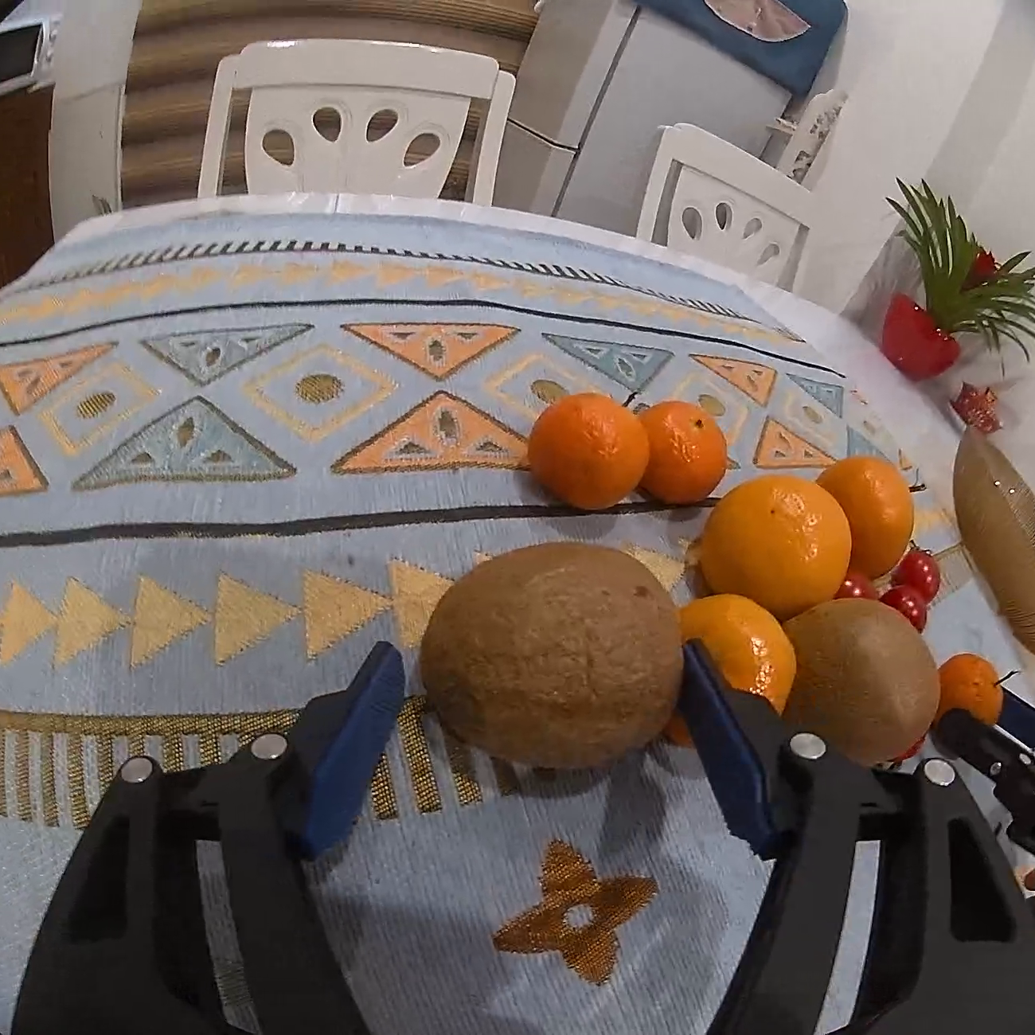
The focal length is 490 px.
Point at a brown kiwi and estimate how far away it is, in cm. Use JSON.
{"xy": [552, 654], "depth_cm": 9.6}
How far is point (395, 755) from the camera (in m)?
0.110
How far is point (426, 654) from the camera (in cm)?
10.8
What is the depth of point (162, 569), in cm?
11.4
